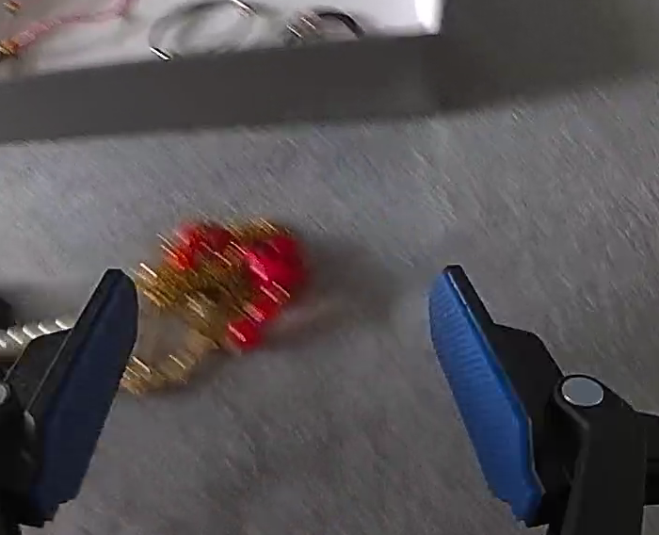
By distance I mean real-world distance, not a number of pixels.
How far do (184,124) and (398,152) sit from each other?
0.265ft

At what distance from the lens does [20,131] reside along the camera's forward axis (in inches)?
8.46

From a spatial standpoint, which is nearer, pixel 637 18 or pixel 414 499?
pixel 414 499

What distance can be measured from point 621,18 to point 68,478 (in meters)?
0.254

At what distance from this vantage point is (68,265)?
0.183 metres

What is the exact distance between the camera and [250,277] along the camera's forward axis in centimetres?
16.5

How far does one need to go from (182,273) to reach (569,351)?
0.111 metres

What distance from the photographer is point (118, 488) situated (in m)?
0.139

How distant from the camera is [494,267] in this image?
0.532 ft

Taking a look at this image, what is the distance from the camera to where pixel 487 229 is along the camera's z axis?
16.9 cm

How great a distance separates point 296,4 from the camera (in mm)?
246

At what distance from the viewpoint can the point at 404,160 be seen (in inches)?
7.42

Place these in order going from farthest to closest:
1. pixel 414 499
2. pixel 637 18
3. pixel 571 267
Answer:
pixel 637 18, pixel 571 267, pixel 414 499

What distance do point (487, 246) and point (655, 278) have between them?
0.052m

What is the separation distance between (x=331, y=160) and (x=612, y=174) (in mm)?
95

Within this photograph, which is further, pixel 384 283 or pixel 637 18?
pixel 637 18

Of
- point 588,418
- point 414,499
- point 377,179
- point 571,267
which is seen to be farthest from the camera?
point 377,179

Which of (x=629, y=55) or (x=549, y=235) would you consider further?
(x=629, y=55)

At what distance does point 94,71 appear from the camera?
183mm

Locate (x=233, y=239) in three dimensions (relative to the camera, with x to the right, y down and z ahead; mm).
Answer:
(-29, -8, 172)

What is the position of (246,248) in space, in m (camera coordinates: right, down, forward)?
(-0.024, -0.005, 0.169)

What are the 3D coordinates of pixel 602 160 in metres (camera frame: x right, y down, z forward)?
(0.091, -0.031, 0.175)
